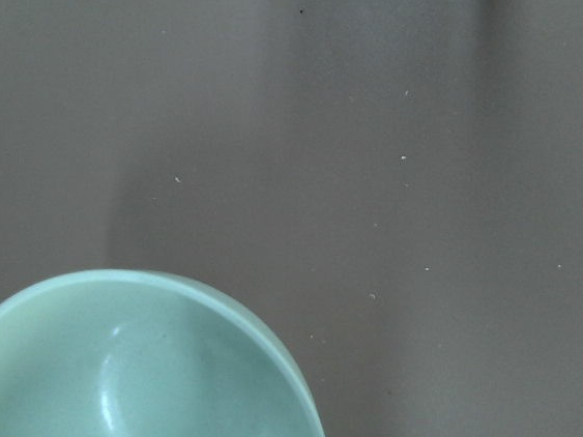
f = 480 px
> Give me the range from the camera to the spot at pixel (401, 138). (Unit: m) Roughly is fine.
0.27
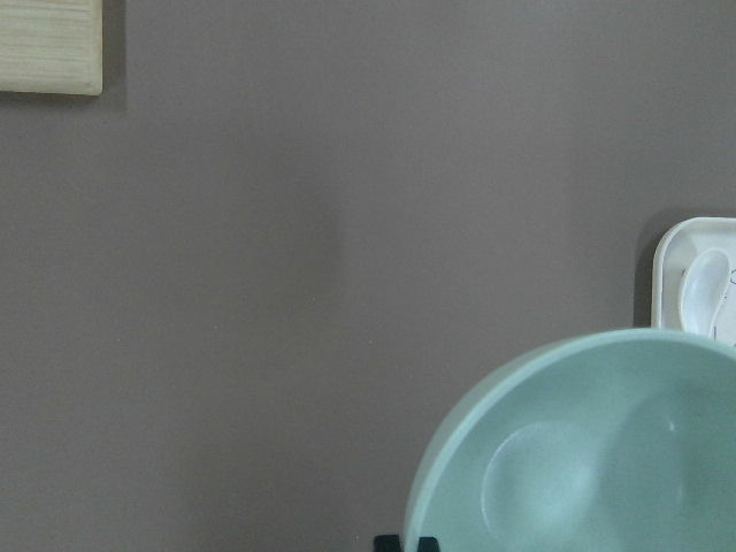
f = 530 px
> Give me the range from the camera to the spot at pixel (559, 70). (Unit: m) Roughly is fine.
0.36
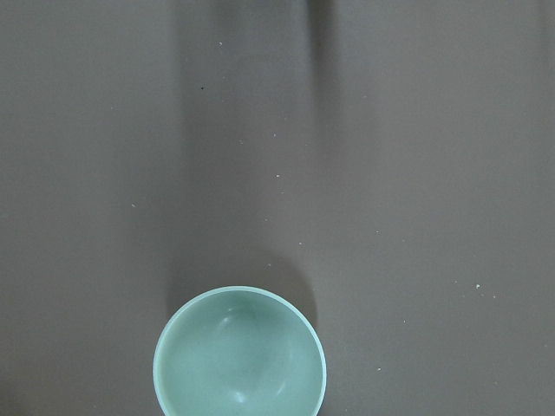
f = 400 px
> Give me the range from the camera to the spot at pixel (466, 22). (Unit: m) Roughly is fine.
0.35
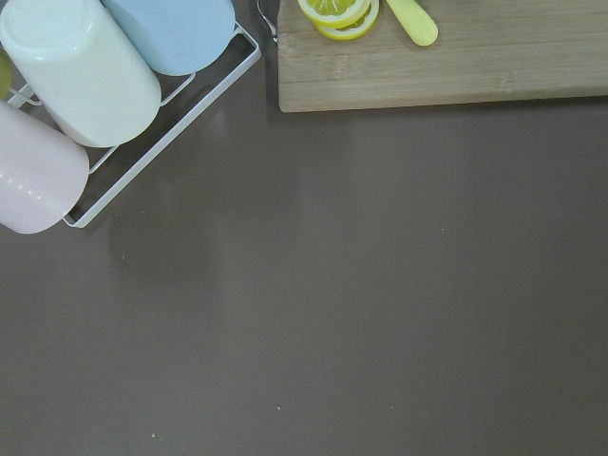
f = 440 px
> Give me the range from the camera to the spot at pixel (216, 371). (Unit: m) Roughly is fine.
0.38
